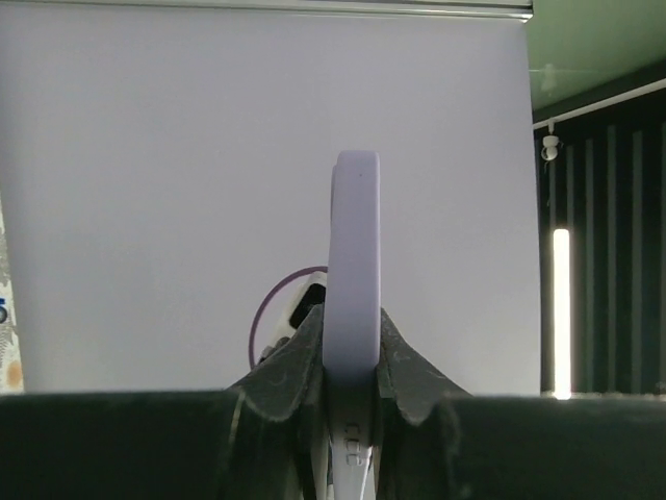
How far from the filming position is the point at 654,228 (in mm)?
1919

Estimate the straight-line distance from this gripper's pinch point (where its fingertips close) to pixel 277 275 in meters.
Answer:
0.682

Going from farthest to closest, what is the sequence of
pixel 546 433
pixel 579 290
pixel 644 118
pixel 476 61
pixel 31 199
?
pixel 579 290, pixel 644 118, pixel 476 61, pixel 31 199, pixel 546 433

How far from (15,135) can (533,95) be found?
212.0cm

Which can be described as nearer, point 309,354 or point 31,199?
point 309,354

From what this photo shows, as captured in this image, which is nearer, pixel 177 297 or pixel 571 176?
pixel 177 297

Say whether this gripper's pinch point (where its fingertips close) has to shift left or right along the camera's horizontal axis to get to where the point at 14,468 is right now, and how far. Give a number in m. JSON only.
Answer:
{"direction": "left", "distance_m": 0.028}

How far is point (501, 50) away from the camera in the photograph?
0.860 meters

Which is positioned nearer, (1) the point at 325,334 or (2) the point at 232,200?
(1) the point at 325,334

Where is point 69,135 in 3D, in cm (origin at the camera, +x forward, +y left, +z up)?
(75.9, 43.4, 18.8)

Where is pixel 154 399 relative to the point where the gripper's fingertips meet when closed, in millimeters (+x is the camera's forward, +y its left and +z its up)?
(-114, 20, 9)

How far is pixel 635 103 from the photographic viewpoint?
1.967 meters

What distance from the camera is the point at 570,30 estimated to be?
4.728 feet

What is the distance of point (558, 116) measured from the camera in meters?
2.253

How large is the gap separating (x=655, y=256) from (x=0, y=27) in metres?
2.336

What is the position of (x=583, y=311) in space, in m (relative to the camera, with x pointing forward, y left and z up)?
(2.394, -1.391, -0.344)

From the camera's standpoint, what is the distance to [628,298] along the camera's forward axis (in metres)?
2.082

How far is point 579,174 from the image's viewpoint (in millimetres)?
2374

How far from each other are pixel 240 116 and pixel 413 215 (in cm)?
36.2

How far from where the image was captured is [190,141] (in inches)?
31.05

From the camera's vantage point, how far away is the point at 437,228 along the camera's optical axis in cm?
85.9

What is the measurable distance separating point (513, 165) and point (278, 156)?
0.462 metres

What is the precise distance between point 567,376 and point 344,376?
9.571 feet

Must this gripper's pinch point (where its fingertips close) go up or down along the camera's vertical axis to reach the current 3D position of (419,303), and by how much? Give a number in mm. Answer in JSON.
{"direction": "down", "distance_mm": 84}

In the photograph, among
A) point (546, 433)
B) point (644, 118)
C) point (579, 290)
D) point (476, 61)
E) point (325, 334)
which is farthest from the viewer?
point (579, 290)

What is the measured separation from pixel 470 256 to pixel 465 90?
0.323m

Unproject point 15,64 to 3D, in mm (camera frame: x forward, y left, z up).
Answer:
(740, 506, 297)
